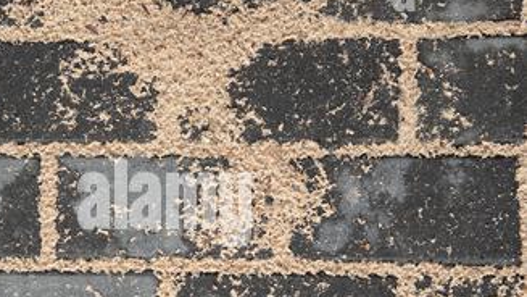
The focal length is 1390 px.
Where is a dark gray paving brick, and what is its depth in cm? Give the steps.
Position in the image: (414, 210)
Edges: (305, 223), (518, 210)
Apparent size = √((518 - 305)² + (223 - 210)²) = 213 px
Actual size ≈ 18.6 cm
Depth = focal length · actual size / apparent size = 1390 · 18.6 / 213 = 121.4 cm
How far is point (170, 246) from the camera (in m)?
1.229
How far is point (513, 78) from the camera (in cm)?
120.5
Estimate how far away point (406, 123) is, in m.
1.213
